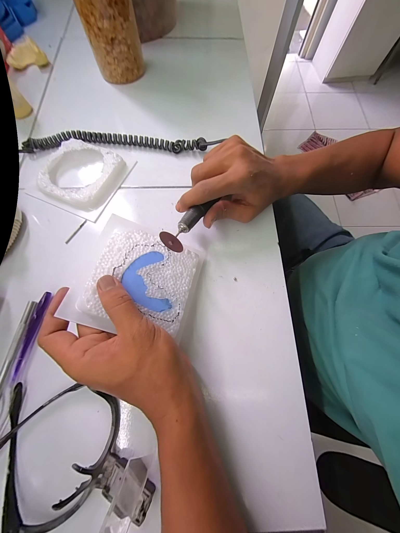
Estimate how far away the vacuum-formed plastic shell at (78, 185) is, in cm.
29.9
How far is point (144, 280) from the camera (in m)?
0.207
